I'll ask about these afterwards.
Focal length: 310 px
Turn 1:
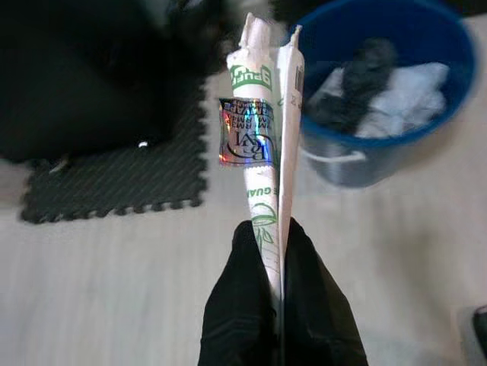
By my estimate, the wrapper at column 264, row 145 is 8.8 cm from the camera.
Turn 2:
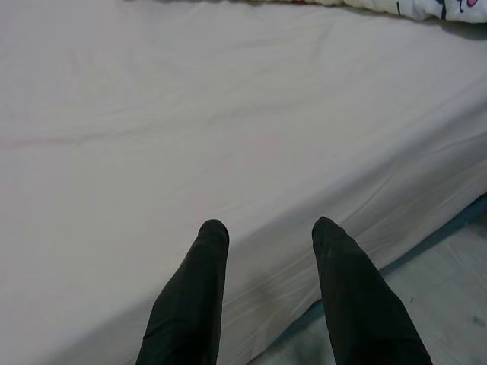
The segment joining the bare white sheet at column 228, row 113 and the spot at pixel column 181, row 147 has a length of 5.4 cm.
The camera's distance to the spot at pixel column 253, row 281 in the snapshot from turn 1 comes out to 6.7 cm.
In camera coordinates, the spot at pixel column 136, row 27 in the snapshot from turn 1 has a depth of 78.2 cm.
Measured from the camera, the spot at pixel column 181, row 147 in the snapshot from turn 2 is 28.1 cm away.
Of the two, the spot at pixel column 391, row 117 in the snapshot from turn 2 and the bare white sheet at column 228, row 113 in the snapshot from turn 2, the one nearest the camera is the spot at pixel column 391, row 117 in the snapshot from turn 2.
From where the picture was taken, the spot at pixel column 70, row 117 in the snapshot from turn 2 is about 35.5 cm away.
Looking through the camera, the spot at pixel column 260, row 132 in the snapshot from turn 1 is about 9.0 cm away.
